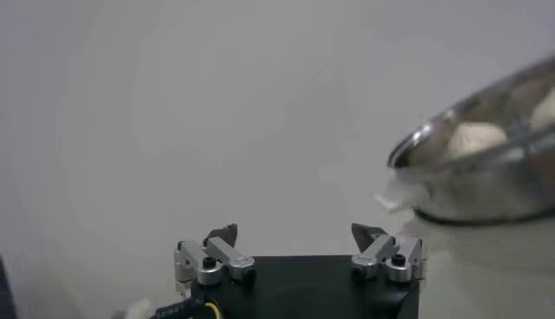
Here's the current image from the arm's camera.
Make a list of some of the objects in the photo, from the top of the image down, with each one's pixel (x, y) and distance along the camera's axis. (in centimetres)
white bun: [467, 139], 39.9 cm
metal steamer pot: [513, 180], 23.6 cm

